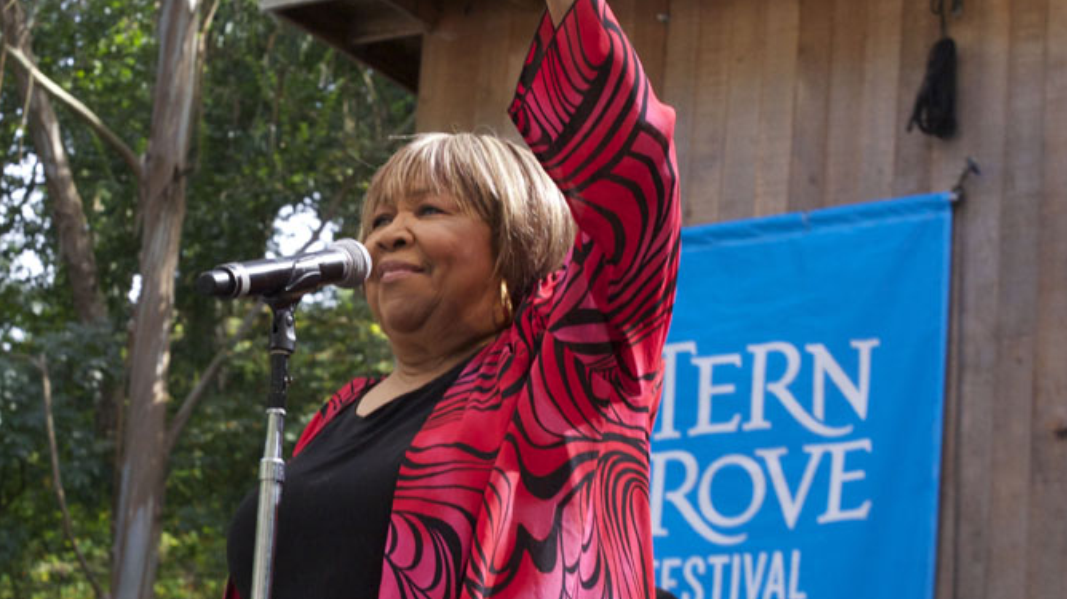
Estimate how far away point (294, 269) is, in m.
2.178
